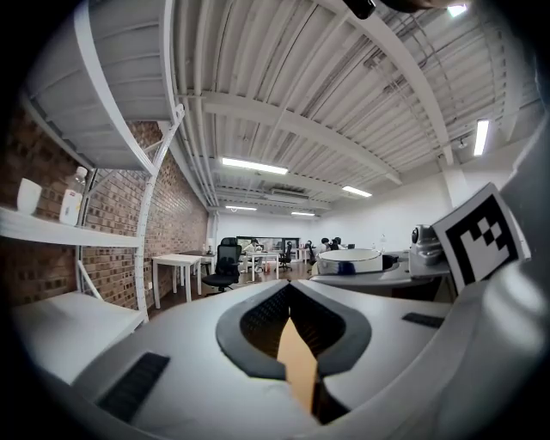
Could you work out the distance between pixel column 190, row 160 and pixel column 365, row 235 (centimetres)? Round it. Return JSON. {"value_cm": 513}
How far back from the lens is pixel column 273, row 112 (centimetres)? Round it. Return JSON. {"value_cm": 140}
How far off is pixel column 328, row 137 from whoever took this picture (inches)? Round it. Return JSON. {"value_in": 69}
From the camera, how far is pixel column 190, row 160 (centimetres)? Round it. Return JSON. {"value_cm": 209}
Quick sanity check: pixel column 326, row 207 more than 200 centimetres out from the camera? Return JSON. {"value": true}
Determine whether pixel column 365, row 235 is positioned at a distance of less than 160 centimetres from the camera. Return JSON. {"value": false}
